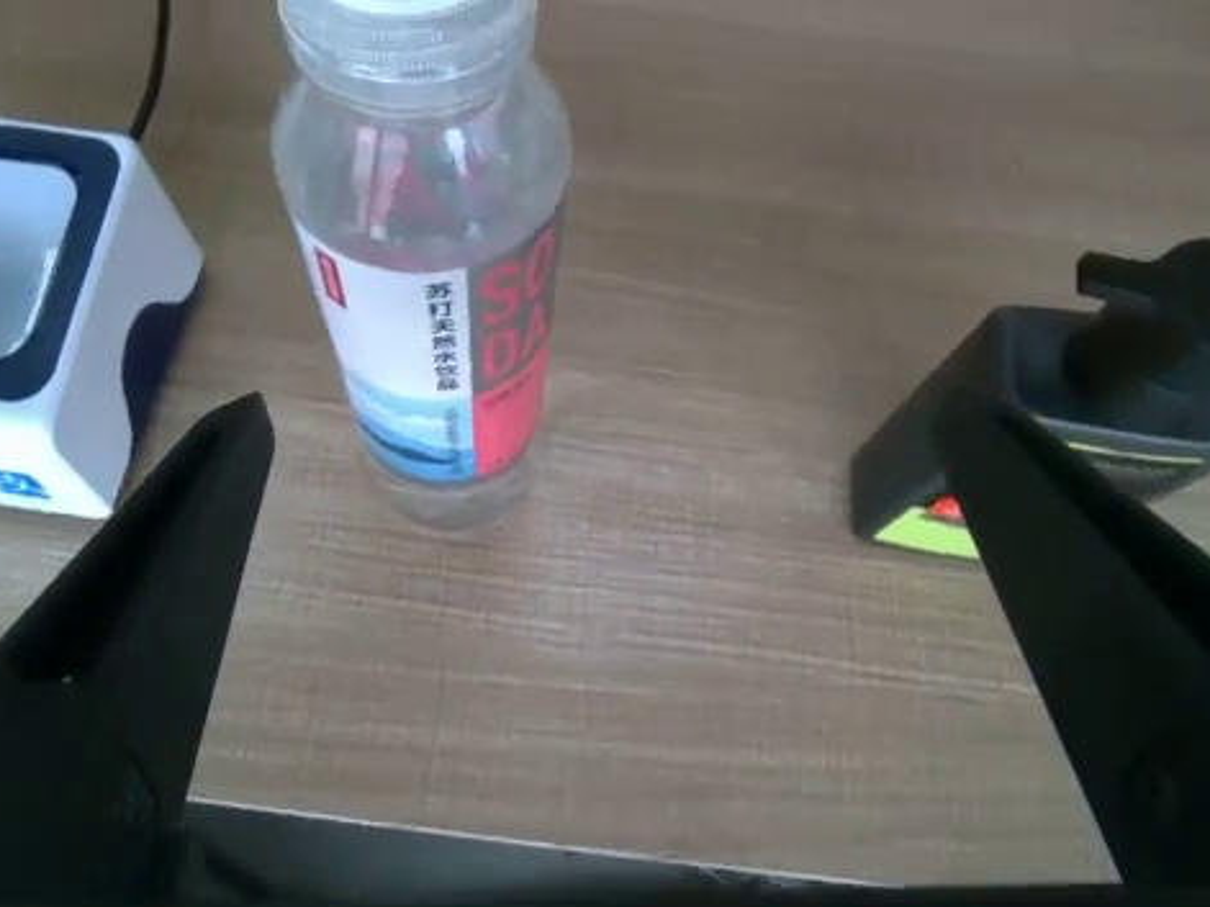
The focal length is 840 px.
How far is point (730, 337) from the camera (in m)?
0.326
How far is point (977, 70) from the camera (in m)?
0.391
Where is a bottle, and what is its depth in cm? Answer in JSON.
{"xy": [422, 152], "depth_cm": 13.6}
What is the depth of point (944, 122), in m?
0.378
